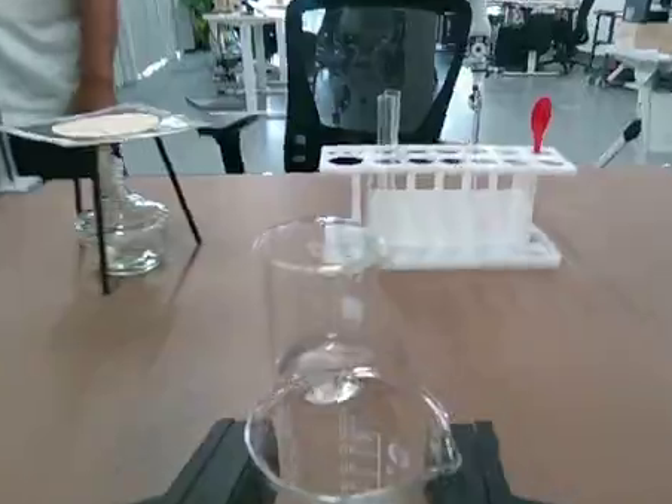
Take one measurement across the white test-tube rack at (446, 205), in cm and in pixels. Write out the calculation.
Physical size ≈ 11.6 cm
Edges: (447, 144), (449, 268)
Size in the image = sqrt((449 - 447)^2 + (268 - 144)^2) = 124 px
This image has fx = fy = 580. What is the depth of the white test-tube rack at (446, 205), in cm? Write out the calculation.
Depth = focal length * physical size / size in the image = 580 * 11.6 / 124 = 54.3 cm
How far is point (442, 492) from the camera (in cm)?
11.3
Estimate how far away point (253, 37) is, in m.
4.530
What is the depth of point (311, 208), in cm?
66.6
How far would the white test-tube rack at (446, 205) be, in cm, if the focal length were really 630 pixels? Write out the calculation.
Depth = focal length * physical size / size in the image = 630 * 11.6 / 124 = 58.9 cm
